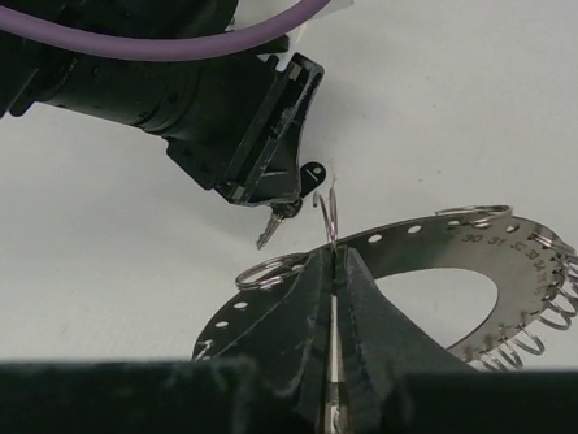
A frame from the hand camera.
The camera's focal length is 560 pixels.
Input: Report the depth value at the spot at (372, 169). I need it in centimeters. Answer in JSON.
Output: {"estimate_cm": 45.7}
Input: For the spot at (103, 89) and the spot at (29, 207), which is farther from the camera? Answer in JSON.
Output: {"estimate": "spot at (29, 207)"}
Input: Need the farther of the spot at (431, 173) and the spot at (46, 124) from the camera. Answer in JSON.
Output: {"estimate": "spot at (46, 124)"}
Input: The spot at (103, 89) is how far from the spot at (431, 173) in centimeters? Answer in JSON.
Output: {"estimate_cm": 27.6}
